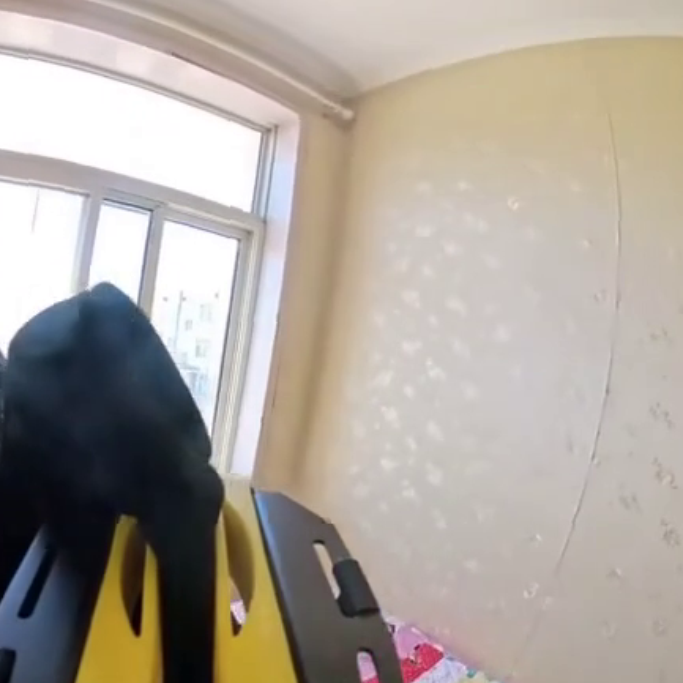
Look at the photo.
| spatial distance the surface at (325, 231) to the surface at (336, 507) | 1.32 metres. |
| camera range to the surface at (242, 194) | 2.19 metres. |
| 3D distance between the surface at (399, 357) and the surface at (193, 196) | 1.13 metres. |
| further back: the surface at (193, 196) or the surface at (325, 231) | The surface at (325, 231). |
